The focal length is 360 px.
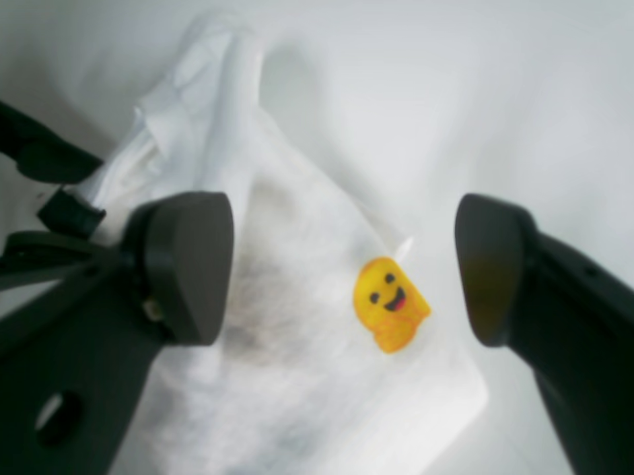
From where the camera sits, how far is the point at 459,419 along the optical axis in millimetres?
181

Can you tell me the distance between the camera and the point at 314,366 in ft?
0.636

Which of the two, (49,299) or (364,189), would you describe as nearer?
(49,299)

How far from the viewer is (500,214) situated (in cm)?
7.9

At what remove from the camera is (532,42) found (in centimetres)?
23.7

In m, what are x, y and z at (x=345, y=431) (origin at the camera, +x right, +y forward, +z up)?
(0.015, 0.188, -0.101)

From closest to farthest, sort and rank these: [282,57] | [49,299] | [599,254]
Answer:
[49,299], [599,254], [282,57]

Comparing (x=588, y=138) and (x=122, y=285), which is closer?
(x=122, y=285)

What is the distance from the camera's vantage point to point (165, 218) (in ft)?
0.250

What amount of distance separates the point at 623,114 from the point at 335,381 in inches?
9.29

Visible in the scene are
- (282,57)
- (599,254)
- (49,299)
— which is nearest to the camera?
(49,299)

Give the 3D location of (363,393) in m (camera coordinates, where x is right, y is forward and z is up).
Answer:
(0.025, 0.190, -0.082)

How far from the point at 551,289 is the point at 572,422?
0.024 metres

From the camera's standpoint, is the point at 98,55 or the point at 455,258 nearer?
the point at 455,258

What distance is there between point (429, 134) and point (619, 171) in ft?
0.370

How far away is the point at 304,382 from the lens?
0.193m

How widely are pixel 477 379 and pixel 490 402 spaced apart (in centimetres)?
1.2

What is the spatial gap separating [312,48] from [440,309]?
0.212m

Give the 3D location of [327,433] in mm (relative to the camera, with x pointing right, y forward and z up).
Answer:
(6, 188, -102)

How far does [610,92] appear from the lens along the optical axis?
0.215 metres

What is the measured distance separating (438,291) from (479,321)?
4.76 inches

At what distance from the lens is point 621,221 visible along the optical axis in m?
0.191

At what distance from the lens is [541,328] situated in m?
0.068
